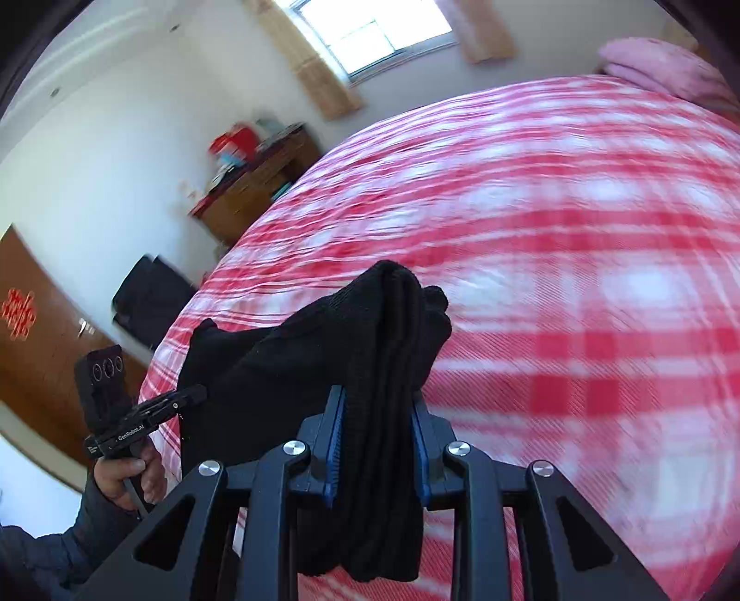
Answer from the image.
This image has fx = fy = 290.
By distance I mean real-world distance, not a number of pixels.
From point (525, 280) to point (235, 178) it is 206 centimetres.
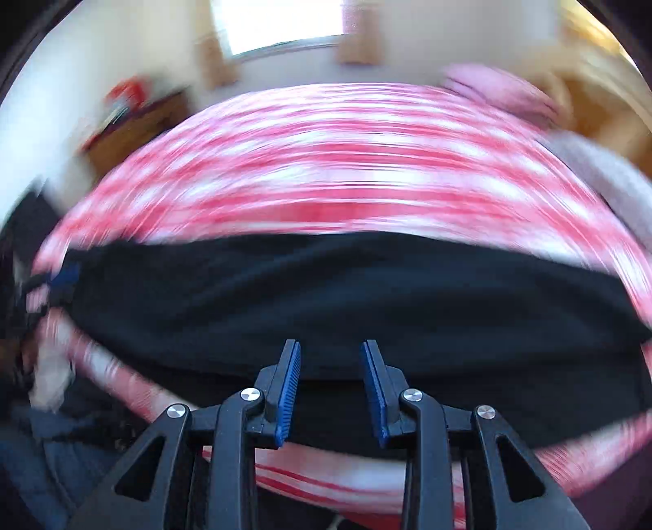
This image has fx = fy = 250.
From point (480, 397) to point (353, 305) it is 11 centimetres.
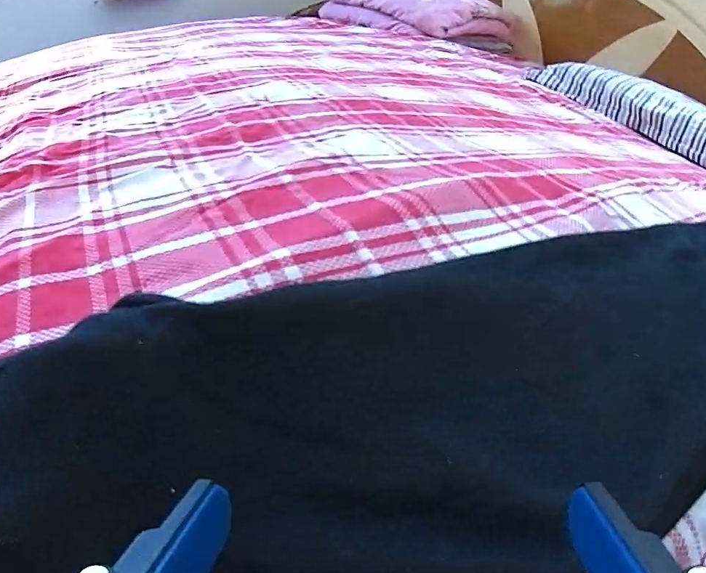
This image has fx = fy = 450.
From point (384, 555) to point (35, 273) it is 20 centimetres.
